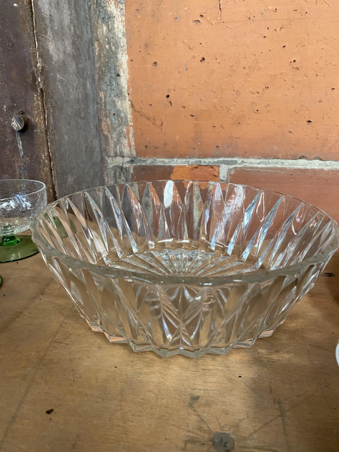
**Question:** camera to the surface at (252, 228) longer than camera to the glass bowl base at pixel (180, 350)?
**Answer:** Yes.

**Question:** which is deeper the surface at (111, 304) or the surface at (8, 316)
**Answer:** The surface at (8, 316).

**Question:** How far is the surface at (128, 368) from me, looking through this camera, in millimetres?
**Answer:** 314 mm.

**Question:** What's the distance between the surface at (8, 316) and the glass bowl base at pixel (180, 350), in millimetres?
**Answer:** 147 mm.

